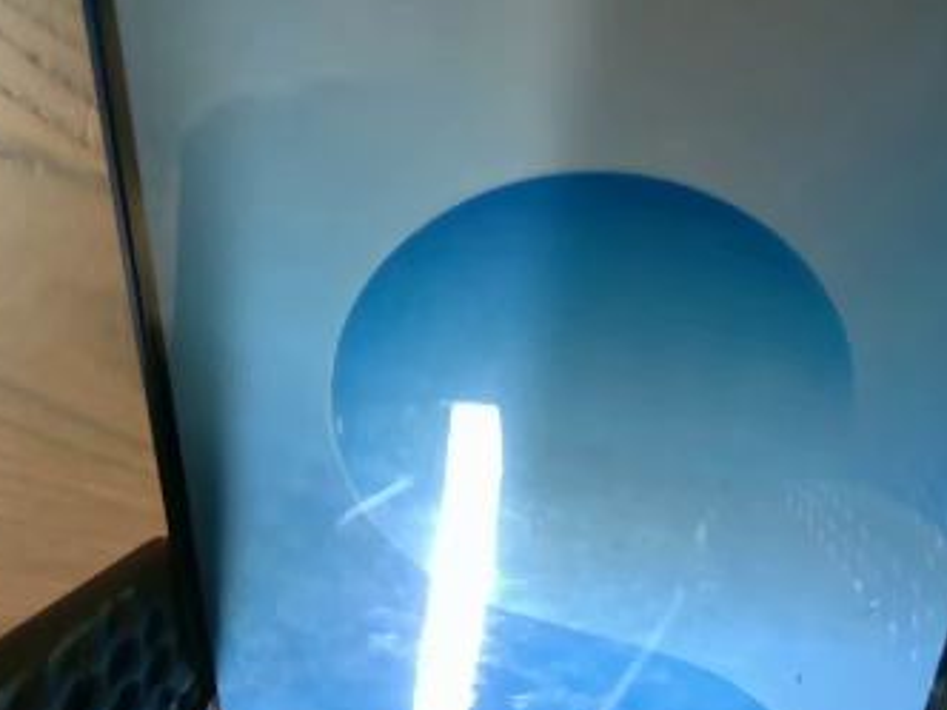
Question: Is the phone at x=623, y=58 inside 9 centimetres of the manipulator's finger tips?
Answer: yes

